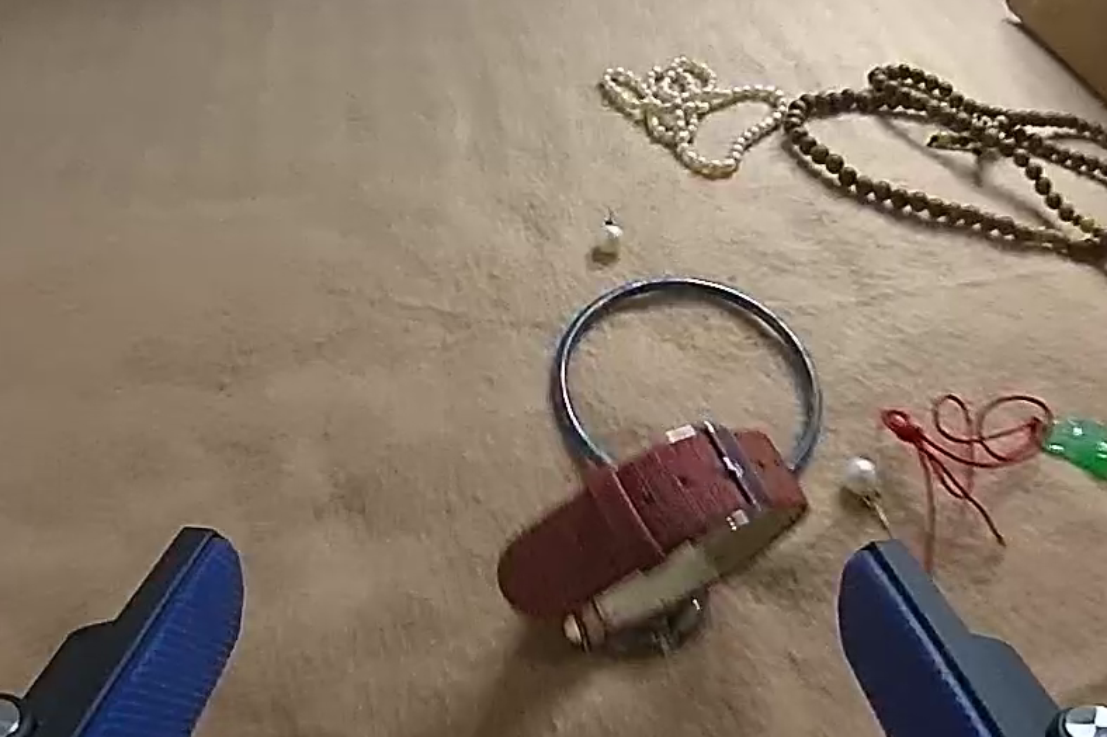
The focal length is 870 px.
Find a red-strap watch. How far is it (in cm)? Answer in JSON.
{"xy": [656, 527], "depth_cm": 14.2}
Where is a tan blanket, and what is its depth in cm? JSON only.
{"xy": [165, 215], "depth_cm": 25.9}
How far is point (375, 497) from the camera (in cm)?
19.8
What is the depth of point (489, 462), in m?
0.20
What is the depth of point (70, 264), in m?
0.24
